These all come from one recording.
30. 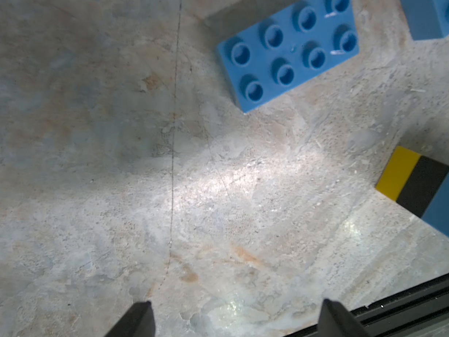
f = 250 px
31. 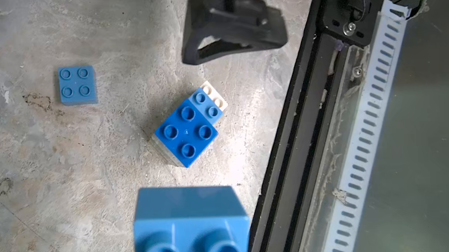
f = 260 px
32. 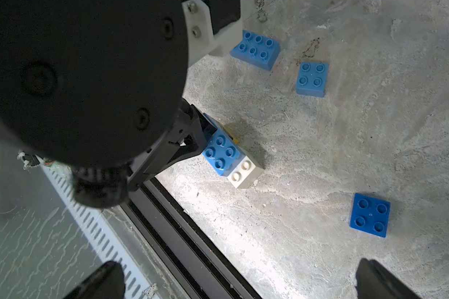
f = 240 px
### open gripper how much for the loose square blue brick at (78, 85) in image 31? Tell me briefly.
About 1.4 inches, judging by the image.

